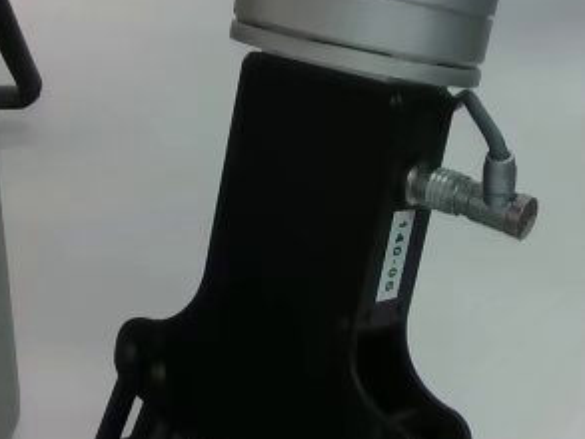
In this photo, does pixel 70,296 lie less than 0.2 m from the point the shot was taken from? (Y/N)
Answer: N
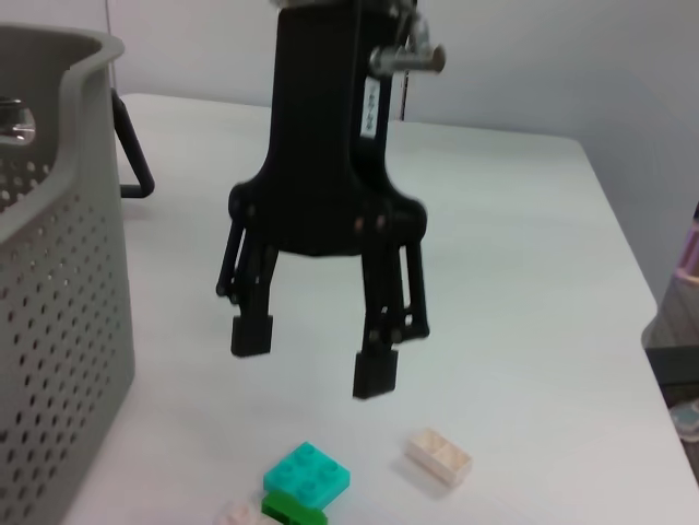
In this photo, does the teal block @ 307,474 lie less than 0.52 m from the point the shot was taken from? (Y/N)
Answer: Y
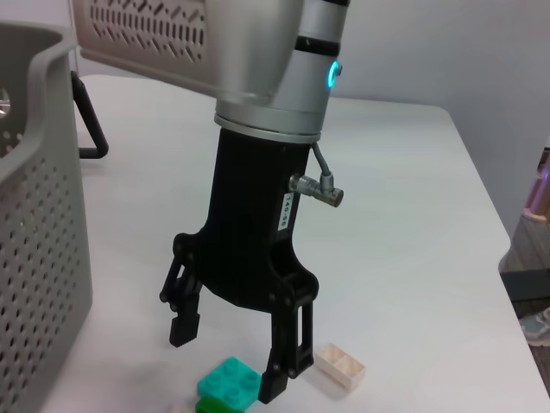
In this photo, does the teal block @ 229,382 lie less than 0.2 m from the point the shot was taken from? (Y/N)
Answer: N
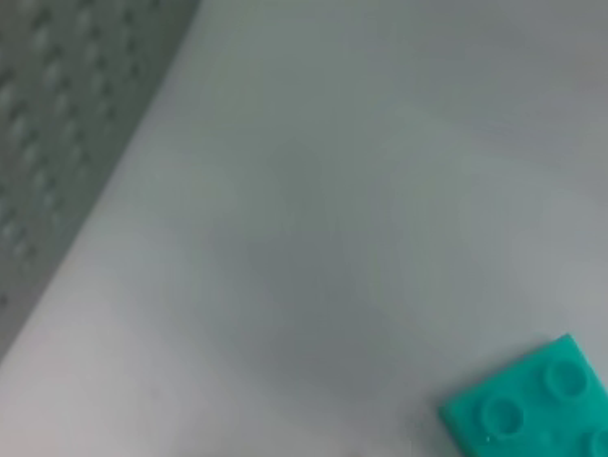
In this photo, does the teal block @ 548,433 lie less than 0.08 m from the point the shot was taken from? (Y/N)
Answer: N
